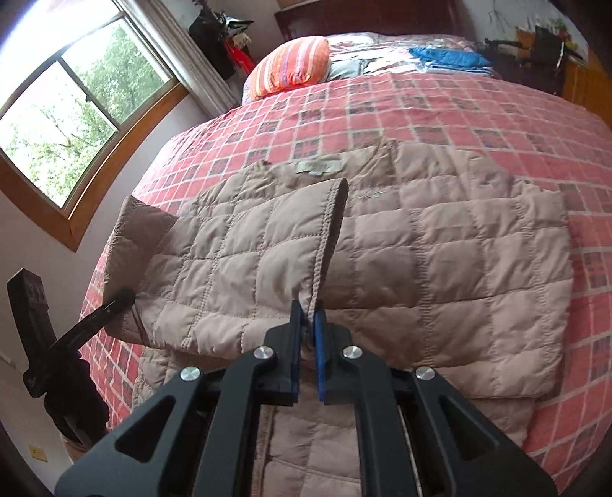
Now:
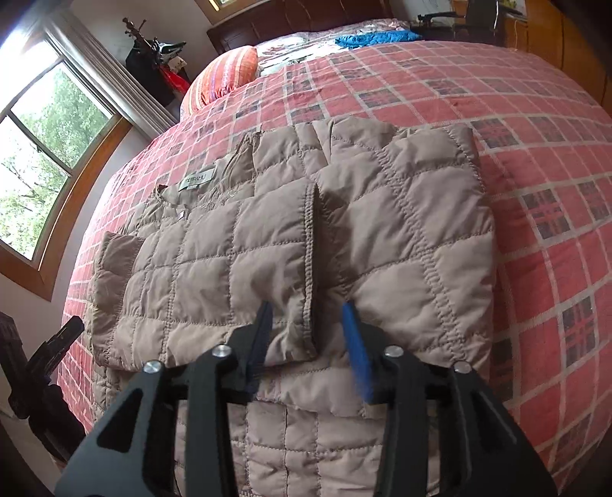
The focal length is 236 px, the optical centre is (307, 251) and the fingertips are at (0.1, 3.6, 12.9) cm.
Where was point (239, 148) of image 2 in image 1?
[377, 149]
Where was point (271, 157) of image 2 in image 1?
[416, 171]
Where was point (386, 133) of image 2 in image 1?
[509, 181]
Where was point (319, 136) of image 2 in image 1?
[458, 165]
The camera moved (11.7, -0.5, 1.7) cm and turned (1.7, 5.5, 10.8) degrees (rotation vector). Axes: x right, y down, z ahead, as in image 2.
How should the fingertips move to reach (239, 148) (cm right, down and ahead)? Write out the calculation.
In image 1: (377, 149)
Lens distortion: too large to triangulate
Depth by eye: about 25.7 cm
Right of the camera: about -8.2 cm
Down from the camera: about -12.5 cm
From the fingertips = (right, down, depth) - fingertips = (-8.2, -12.5, 25.7) - (0.1, 3.6, 12.9) = (-8.3, -16.1, 12.8) cm
Between the fingers? no
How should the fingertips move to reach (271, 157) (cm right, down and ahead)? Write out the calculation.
In image 1: (416, 171)
Lens distortion: too large to triangulate
Depth by eye: about 22.9 cm
Right of the camera: about -3.7 cm
Down from the camera: about -9.8 cm
From the fingertips = (right, down, depth) - fingertips = (-3.7, -9.8, 22.9) - (0.1, 3.6, 12.9) = (-3.8, -13.4, 10.0) cm
Between the fingers? no
